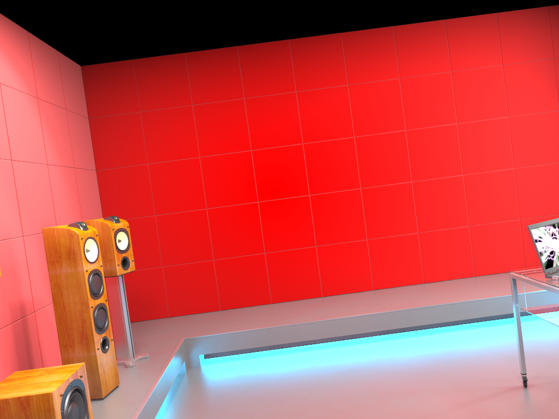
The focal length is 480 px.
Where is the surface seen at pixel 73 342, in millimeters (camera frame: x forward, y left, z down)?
(2838, 1208, 782)

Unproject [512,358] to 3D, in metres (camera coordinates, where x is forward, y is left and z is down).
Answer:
(3.28, -1.58, 1.01)

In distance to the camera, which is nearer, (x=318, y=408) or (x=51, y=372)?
(x=51, y=372)

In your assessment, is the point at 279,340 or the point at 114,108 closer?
the point at 279,340

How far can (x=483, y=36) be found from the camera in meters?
4.64

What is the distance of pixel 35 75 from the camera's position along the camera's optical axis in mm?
3633

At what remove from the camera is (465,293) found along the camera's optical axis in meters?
4.14

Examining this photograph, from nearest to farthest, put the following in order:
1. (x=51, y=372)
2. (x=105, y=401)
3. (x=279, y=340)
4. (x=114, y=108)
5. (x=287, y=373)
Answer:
(x=51, y=372), (x=105, y=401), (x=287, y=373), (x=279, y=340), (x=114, y=108)

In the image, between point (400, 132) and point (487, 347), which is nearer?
point (487, 347)

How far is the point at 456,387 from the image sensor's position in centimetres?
295

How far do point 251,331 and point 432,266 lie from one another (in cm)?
195

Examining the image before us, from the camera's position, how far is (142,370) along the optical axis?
3.27 meters

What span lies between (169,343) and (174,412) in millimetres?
745

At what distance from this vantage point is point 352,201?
15.3ft

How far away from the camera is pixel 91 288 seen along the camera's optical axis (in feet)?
9.36

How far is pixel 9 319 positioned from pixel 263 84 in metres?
2.93

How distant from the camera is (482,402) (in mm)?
2722

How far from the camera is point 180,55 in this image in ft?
15.1

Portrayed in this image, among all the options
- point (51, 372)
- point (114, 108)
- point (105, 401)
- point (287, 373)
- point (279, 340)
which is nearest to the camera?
point (51, 372)

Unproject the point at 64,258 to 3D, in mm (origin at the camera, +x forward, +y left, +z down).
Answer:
(2814, 1249, 284)

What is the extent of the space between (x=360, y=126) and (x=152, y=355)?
2.76 meters

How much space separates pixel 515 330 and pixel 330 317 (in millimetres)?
1442

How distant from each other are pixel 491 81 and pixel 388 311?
8.12ft
